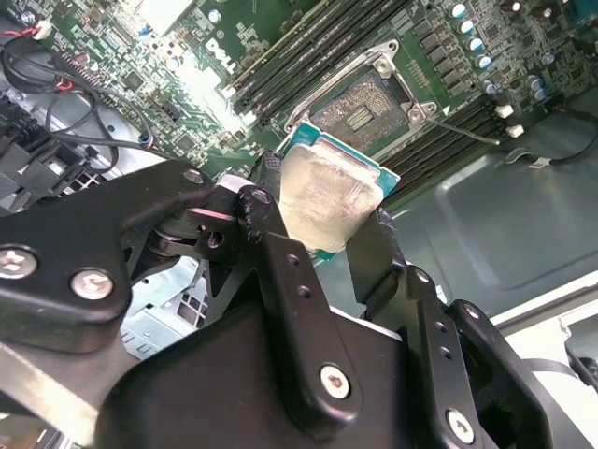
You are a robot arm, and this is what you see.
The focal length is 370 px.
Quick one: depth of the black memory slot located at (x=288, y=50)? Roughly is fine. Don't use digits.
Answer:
two hundred fifty-nine millimetres
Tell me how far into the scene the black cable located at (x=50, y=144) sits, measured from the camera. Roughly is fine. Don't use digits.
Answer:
two hundred forty-seven millimetres
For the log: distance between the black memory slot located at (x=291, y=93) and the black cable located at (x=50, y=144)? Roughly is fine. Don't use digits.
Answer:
one hundred sixty-nine millimetres
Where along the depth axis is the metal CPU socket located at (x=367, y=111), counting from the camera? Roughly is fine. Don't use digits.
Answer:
two hundred eighty-four millimetres
